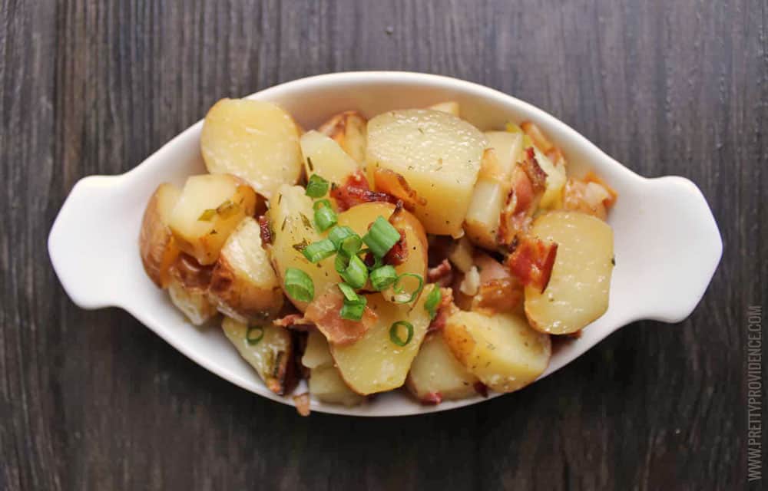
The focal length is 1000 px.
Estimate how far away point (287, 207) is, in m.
0.334
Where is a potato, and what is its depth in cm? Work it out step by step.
Pixel: (429, 161)
Endpoints: (391, 112), (466, 212)
Apparent size = √((466 - 391)² + (212 - 112)²) = 125 px
True size ≈ 4.3 cm
Depth = focal length × true size / apparent size = 1000 × 4.3 / 125 = 34.4 cm
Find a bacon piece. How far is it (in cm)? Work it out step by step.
Pixel: (334, 321)
Endpoints: (309, 304), (365, 333)
Apparent size = √((365 - 309)² + (333 - 304)²) = 63 px
True size ≈ 2.1 cm
Depth = focal length × true size / apparent size = 1000 × 2.1 / 63 = 33.3 cm
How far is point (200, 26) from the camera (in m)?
0.409
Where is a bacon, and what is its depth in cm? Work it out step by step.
Pixel: (358, 192)
Endpoints: (331, 191), (396, 198)
Apparent size = √((396 - 331)² + (198 - 191)²) = 65 px
True size ≈ 2.2 cm
Depth = focal length × true size / apparent size = 1000 × 2.2 / 65 = 33.8 cm
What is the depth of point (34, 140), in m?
0.410
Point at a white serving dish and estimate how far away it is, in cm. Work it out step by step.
Pixel: (638, 223)
Endpoints: (48, 237), (712, 219)
Apparent size = √((712 - 48)² + (237 - 219)²) = 664 px
True size ≈ 24.2 cm
Depth = focal length × true size / apparent size = 1000 × 24.2 / 664 = 36.4 cm
